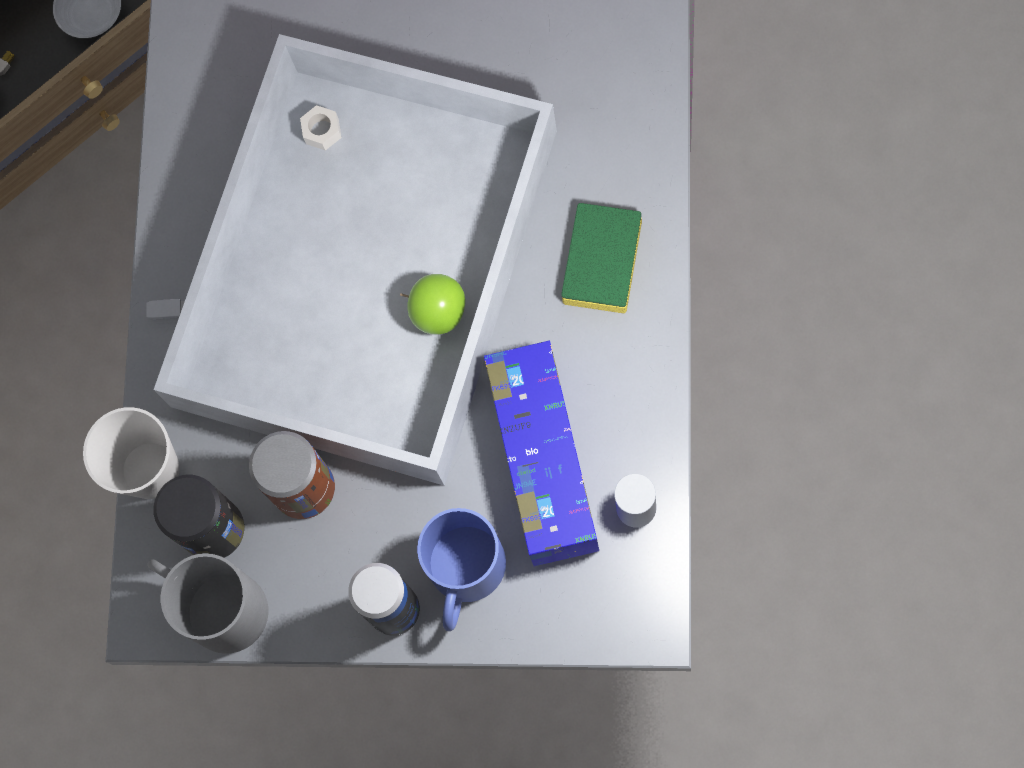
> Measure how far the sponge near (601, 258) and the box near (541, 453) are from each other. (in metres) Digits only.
0.23
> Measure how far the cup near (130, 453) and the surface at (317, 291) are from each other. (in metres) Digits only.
0.26
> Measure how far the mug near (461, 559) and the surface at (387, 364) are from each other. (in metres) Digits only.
0.22
